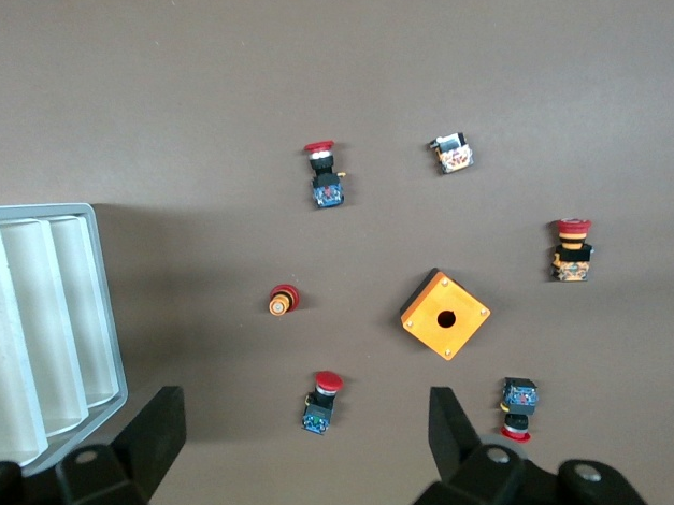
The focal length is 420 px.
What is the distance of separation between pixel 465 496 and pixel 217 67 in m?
0.547

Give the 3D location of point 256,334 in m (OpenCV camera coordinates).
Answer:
(-0.110, 0.113, 0.569)

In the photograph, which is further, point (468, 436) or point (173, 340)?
point (173, 340)

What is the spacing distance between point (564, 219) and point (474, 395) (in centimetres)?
26.0

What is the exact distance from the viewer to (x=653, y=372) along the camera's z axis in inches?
21.16

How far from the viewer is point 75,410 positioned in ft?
1.644

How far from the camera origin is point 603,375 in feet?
1.781

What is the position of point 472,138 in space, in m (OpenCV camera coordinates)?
(0.166, -0.140, 0.510)

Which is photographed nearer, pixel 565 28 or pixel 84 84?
pixel 565 28

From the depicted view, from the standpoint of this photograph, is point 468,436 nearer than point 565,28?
Yes

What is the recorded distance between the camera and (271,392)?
58.0 cm

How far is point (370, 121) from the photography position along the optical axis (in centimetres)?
51.6

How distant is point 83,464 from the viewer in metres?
0.100

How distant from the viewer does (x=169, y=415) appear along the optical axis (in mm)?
136

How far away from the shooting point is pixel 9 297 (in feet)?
1.330

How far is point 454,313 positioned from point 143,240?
414 millimetres

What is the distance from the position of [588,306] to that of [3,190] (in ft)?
2.597
